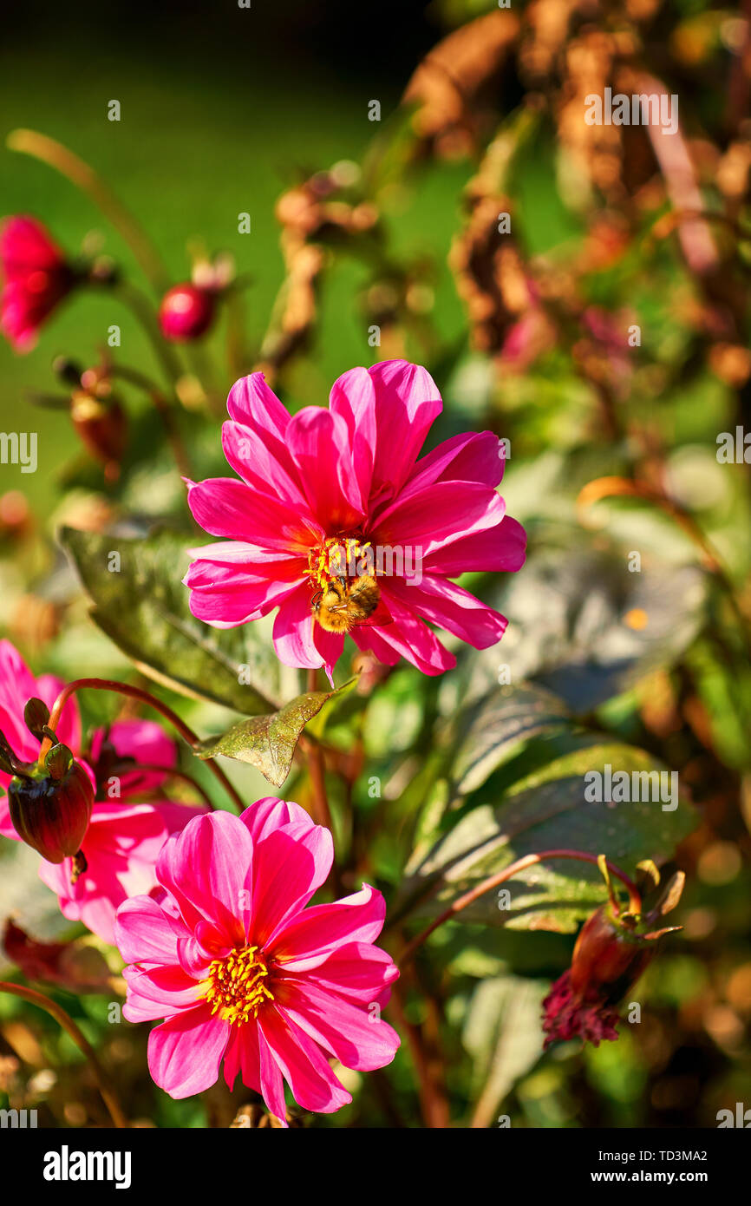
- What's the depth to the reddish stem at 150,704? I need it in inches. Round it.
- 13in.
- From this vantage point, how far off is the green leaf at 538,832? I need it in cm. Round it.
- Somewhere near 36cm.
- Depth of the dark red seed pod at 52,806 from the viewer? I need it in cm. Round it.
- Close to 31cm.
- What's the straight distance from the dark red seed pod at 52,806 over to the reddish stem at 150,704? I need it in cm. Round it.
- My estimate is 3cm.
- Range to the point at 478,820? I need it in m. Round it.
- Estimated at 0.37m.
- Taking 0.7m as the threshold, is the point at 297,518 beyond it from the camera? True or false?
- false
